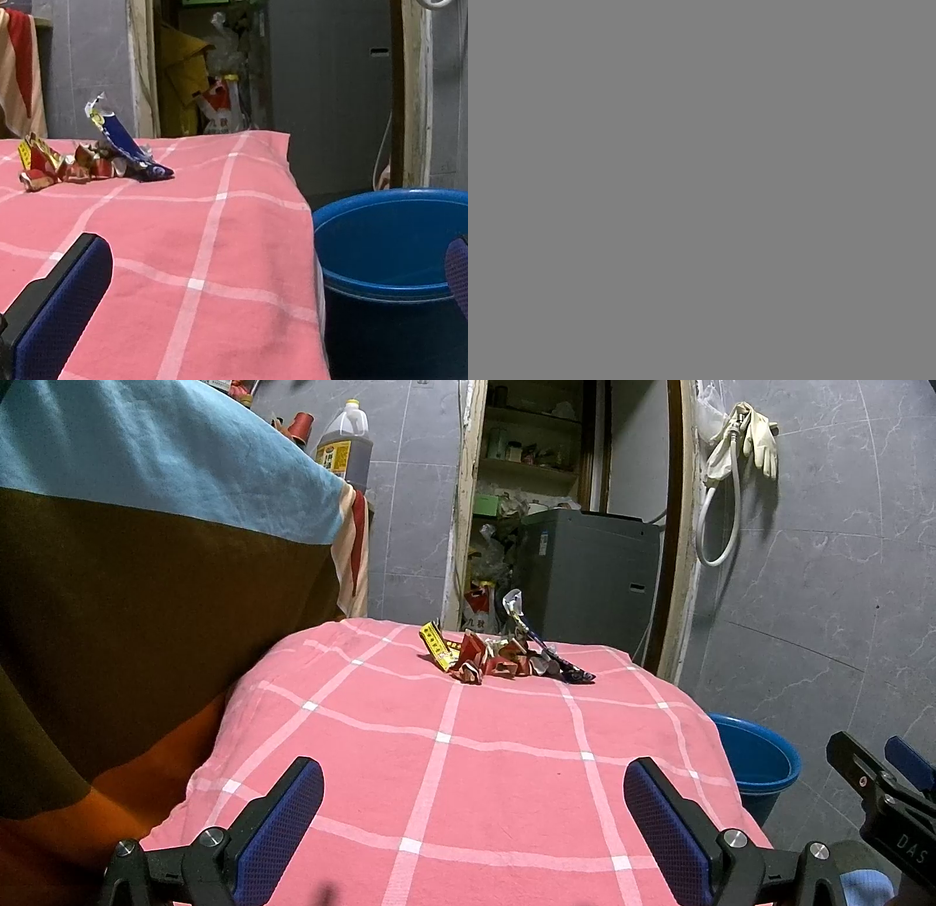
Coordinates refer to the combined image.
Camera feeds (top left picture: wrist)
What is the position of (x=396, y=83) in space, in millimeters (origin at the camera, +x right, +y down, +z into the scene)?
(461, -293, 1030)

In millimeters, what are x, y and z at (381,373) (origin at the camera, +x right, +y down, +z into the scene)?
(150, 204, 375)

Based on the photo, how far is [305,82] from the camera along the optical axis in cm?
126.7

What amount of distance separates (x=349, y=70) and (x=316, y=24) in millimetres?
197

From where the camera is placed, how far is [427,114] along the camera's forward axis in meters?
0.942

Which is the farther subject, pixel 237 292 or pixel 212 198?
pixel 212 198

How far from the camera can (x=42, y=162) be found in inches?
15.43

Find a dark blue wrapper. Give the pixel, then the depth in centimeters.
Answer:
(124, 145), 42.3 centimeters

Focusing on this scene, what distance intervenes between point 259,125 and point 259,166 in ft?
4.137

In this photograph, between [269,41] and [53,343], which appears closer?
[53,343]

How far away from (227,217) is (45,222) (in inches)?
5.95

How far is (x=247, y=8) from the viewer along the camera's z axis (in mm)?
1579

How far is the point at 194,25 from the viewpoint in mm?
1907

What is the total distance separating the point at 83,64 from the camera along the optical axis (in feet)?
2.917

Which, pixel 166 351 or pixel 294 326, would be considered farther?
pixel 294 326

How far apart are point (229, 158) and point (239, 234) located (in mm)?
138

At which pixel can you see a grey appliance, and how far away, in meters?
(324, 78), 1.267 meters

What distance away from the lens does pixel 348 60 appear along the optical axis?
1254 millimetres

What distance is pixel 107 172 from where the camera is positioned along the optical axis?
1.381ft
